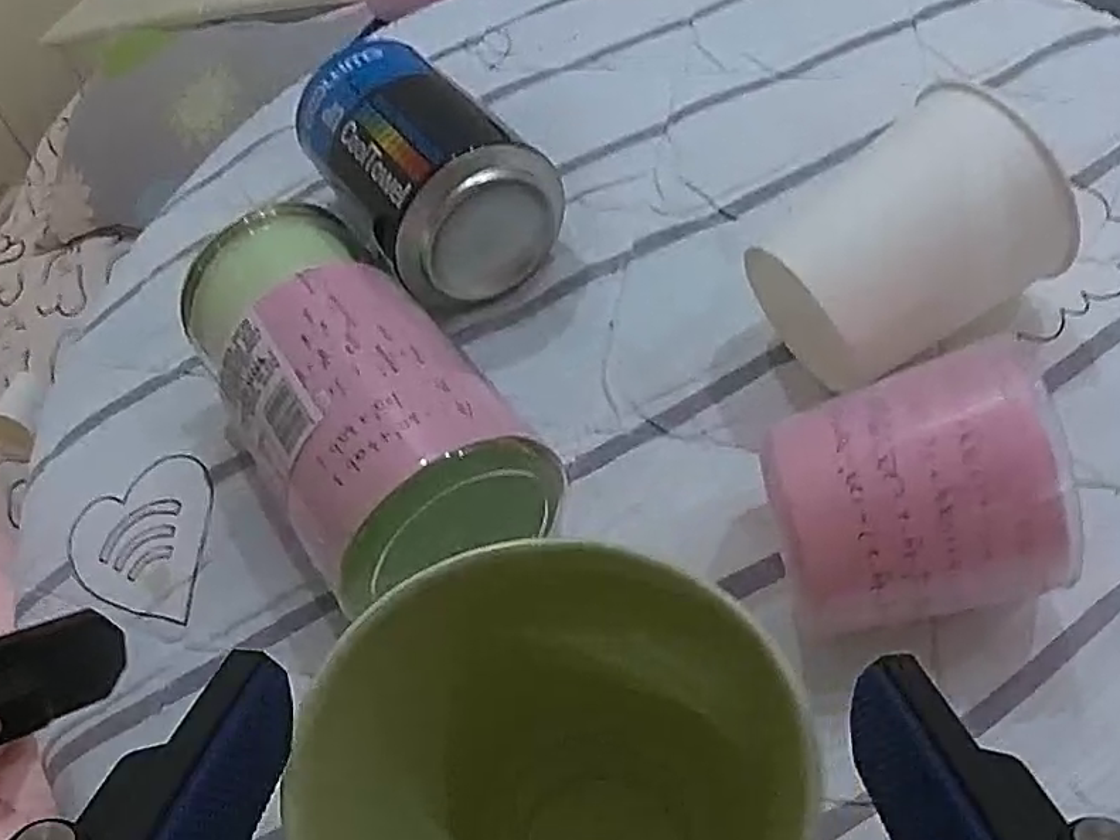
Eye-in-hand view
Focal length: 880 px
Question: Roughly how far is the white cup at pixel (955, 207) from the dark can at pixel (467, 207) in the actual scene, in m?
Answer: 0.148m.

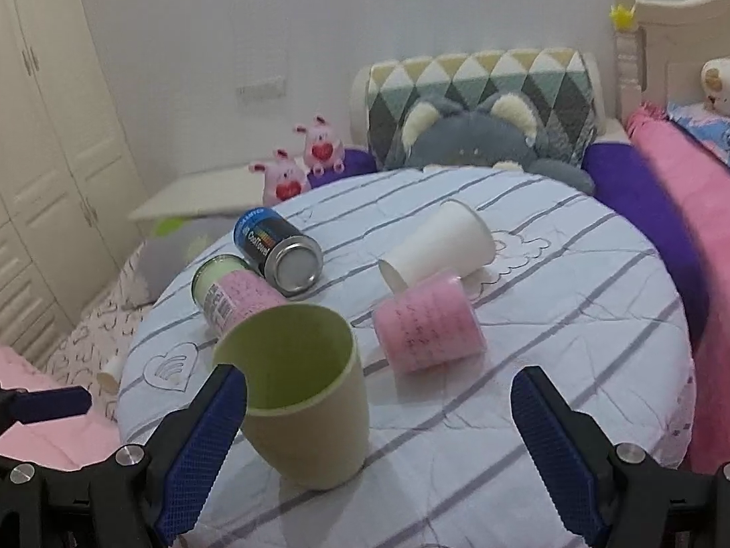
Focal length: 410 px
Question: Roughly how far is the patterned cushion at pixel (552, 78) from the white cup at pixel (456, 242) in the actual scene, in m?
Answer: 0.912m.

